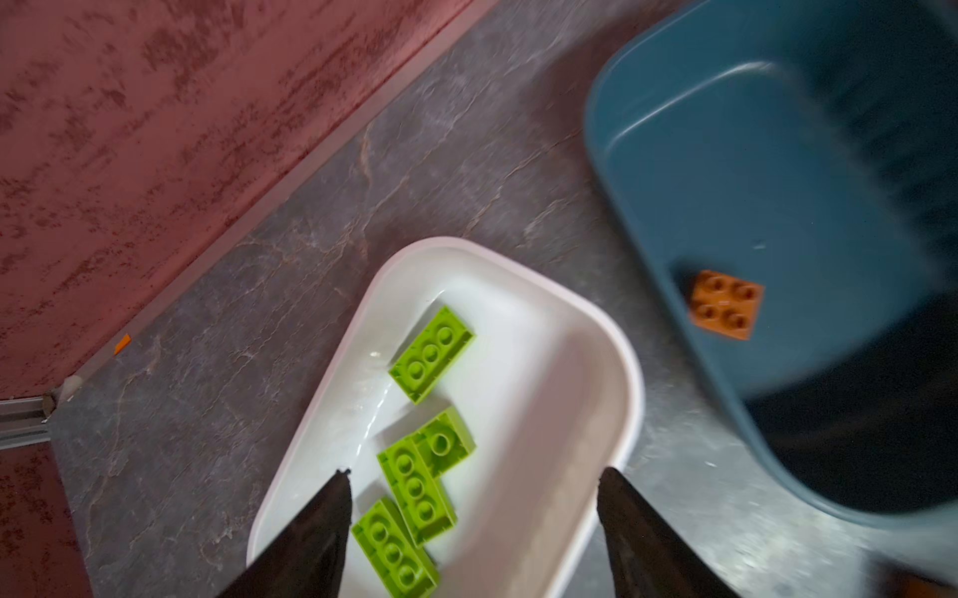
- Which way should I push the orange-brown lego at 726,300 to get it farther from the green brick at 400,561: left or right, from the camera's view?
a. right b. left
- a
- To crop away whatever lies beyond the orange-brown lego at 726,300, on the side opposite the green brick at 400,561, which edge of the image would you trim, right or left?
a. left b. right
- b
